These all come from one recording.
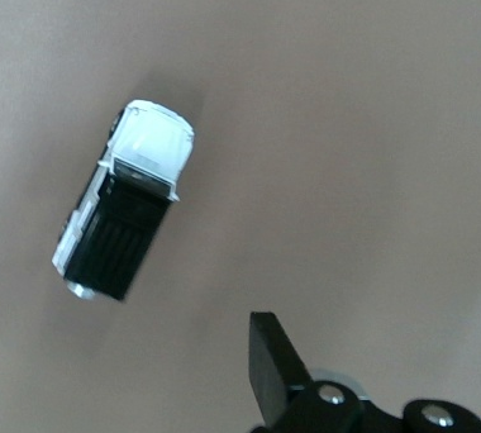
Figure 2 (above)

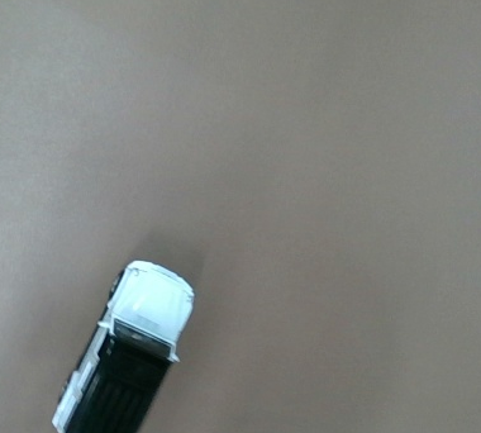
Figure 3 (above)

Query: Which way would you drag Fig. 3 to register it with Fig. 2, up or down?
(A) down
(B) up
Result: (B)
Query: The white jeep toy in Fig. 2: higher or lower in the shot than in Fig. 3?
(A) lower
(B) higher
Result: (B)
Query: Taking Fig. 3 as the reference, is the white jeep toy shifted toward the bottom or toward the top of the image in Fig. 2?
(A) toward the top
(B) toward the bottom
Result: (A)
